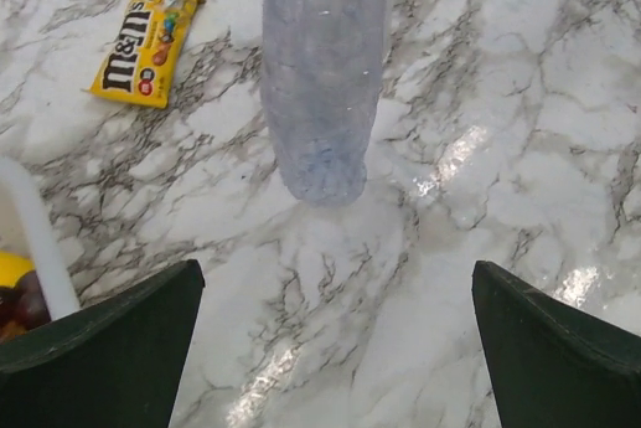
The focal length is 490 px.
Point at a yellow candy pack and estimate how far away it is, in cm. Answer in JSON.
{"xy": [135, 75], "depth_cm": 38.7}
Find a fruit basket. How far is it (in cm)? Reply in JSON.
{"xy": [0, 211], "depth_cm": 28.5}
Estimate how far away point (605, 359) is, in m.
0.08
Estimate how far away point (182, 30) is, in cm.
41.3
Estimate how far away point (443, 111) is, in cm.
40.6
